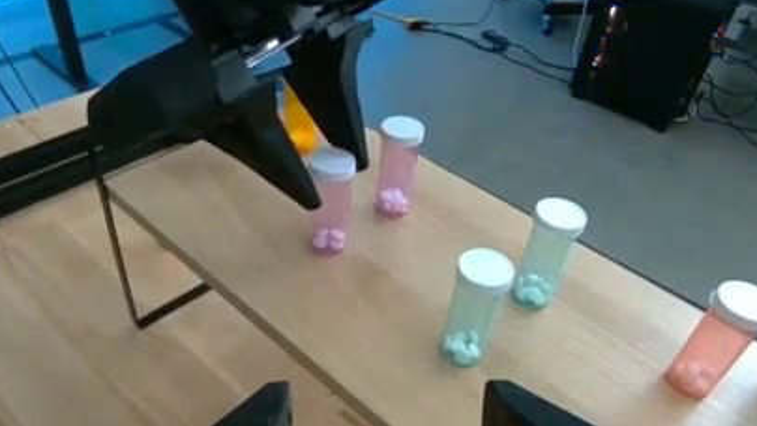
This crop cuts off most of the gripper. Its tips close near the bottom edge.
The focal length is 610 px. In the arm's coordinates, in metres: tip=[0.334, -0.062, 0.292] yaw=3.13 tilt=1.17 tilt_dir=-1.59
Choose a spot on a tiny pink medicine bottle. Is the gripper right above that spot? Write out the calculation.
Tiny pink medicine bottle: pixel (742, 308)
Going straight down, the gripper lands: below the image
Error right in the image ≈ 0.174 m
Error up in the image ≈ 0.130 m
Image right, in the arm's axes = (cos(yaw), sin(yaw)) = (cos(3.13), sin(3.13)) = (-1.000, 0.012)
Image up, in the arm's axes = (-sin(yaw), cos(yaw)) = (-0.012, -1.000)
Move = error right × image right + error up × image up = 0.174 × (-1.000, 0.012) + 0.130 × (-0.012, -1.000) = (-0.176, -0.128) m
New position = tip + move = (0.334, -0.062) + (-0.176, -0.128) = (0.158, -0.190) m
Distance to move = √((-0.176)² + (-0.128)²) = 0.218 m
Lined up (within 0.02 m)? 0.218 ≥ 0.02, so no
